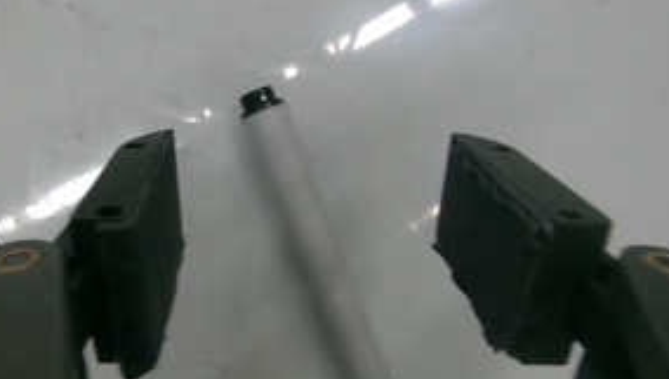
Pixel (406,1) is how far from the camera? Use a full sentence.
The distance from the camera to pixel (406,1) comes out to 12.7 centimeters.
Pixel (479,3) is how far from the camera? Use a full sentence.
The distance from the camera to pixel (479,3) comes out to 13.2 centimeters.
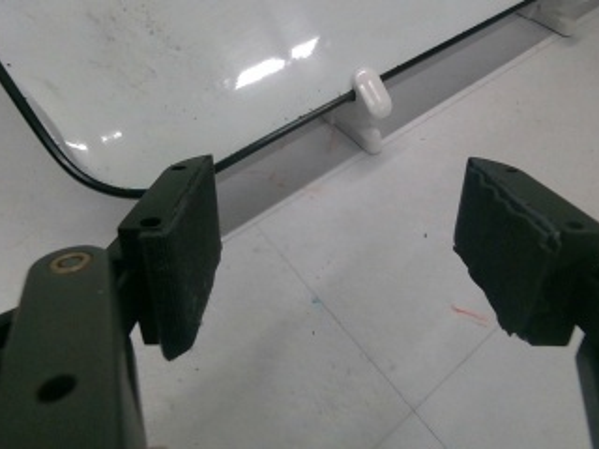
Pixel (594,28) is how far from the camera? Use a full sentence.
The distance from the camera to pixel (594,28) comes out to 25.0 centimeters.
Pixel (452,98) is how far from the camera? Use a full sentence.
The distance from the camera to pixel (452,98) comes out to 21.2 centimeters.
